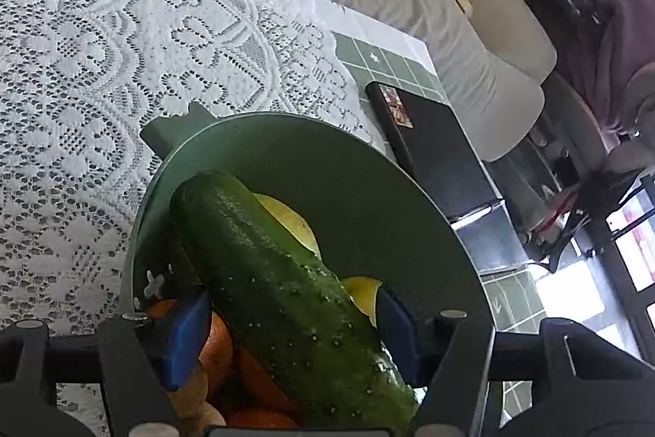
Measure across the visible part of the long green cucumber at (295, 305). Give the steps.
True size ≈ 3.6 cm
Endpoints: (244, 347), (334, 275)
Size in pixels = √((334 - 244)² + (347 - 275)²) = 115 px
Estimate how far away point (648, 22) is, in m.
1.069
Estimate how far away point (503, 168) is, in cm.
147.3
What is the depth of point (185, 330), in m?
0.111
